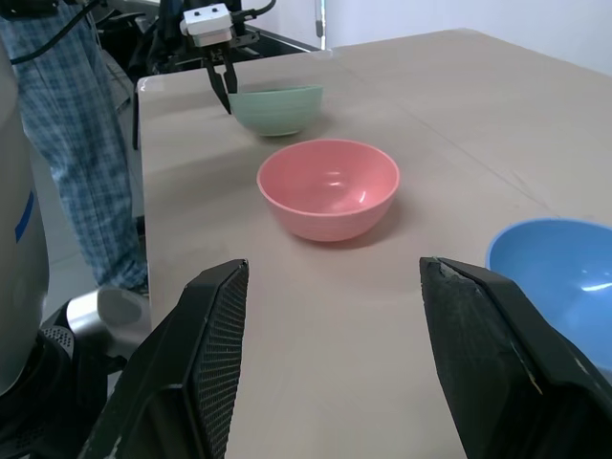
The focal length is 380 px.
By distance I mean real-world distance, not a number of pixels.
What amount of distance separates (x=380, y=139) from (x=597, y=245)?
283 millimetres

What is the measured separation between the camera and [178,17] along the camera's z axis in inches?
19.80

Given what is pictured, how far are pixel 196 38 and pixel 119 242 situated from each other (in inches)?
34.96

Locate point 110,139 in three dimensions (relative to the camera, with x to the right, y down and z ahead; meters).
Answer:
(-0.507, -0.242, 1.011)

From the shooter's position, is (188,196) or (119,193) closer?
(188,196)

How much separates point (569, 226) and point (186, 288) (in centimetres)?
29.7

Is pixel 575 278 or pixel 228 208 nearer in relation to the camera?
pixel 575 278

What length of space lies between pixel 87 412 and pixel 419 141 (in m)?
0.482

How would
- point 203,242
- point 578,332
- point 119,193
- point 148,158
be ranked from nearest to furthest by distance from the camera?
point 578,332
point 203,242
point 148,158
point 119,193

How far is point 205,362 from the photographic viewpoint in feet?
0.209

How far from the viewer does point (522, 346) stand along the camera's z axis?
61 millimetres

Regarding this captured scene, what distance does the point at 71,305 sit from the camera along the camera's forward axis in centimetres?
45.9

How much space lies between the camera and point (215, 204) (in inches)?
16.03

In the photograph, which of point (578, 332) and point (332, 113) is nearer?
point (578, 332)

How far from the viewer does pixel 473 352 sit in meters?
0.071

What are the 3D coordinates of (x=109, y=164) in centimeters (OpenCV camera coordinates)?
(-52.1, -17.7, 103.4)

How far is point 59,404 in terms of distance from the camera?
0.337 metres

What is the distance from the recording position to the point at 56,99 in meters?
0.882

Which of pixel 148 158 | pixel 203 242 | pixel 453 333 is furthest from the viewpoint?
pixel 148 158

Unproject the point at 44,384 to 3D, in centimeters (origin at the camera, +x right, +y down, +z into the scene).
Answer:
(-22.2, 13.6, 32.8)

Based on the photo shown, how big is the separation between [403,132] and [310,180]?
7.51 inches

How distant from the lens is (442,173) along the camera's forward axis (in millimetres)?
429

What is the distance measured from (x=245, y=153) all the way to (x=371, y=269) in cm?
24.5
